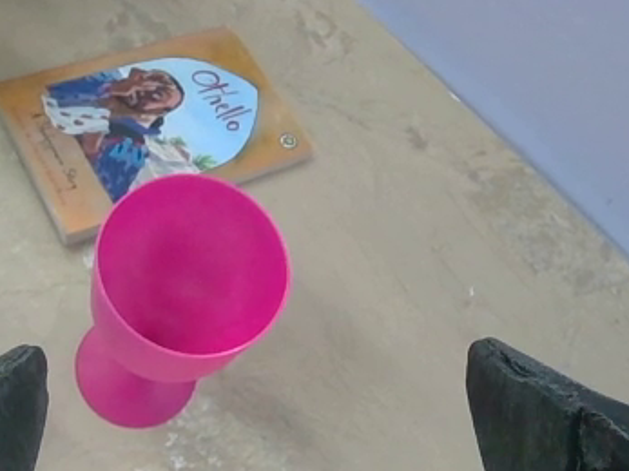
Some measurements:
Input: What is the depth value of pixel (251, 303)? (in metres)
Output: It's 0.336 metres away.
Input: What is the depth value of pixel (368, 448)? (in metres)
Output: It's 0.463 metres away.
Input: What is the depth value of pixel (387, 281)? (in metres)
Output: It's 0.526 metres away.
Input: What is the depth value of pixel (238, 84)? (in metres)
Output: It's 0.549 metres away.
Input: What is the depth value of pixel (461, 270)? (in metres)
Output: It's 0.556 metres away.
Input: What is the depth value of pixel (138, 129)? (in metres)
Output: It's 0.498 metres away.
